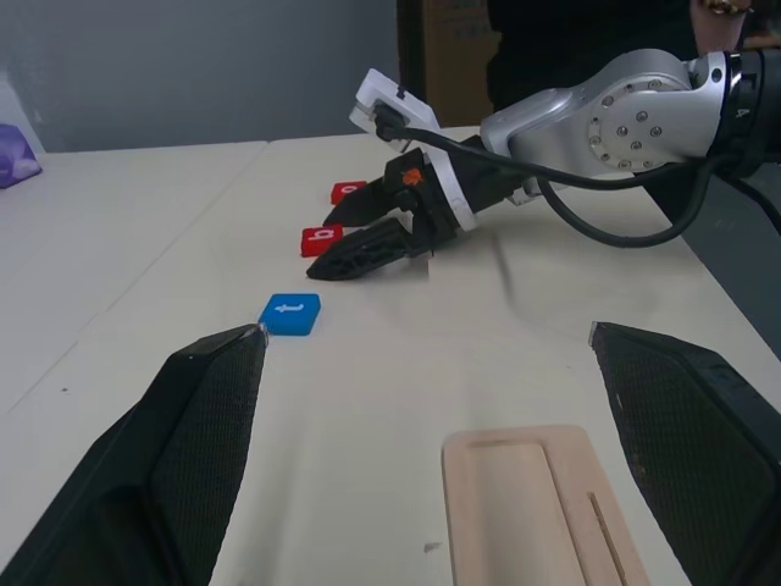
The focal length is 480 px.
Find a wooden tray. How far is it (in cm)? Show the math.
Position in the image: (535, 519)
Opposite edges: (447, 506), (616, 506)
Apparent size = 616 − 447 = 169 px
True size ≈ 6.9 cm
Distance from the camera = focal length × true size ÷ apparent size = 480 × 6.9 ÷ 169 = 19.6 cm
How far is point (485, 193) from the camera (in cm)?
31.6
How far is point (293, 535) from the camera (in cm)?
19.8
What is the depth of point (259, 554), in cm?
19.3
